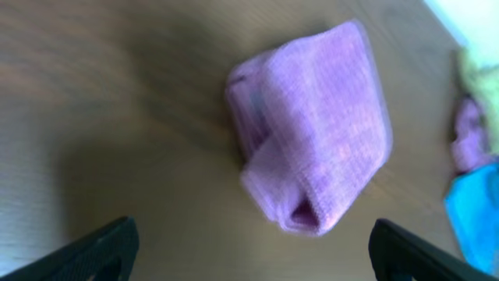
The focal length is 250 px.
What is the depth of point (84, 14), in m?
0.14
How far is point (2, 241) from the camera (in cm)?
11.2
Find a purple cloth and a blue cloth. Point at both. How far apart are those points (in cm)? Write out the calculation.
Purple cloth: pixel (306, 98), depth ≈ 17.1 cm
Blue cloth: pixel (472, 200), depth ≈ 41.8 cm
Gap across the image ≈ 35.4 cm
Depth gap = 41.8 - 17.1 = 24.7 cm
Total distance = sqrt(gap across the image^2 + depth gap^2) = sqrt(35.4^2 + 24.7^2) = 43.2 cm
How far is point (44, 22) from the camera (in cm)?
12.8
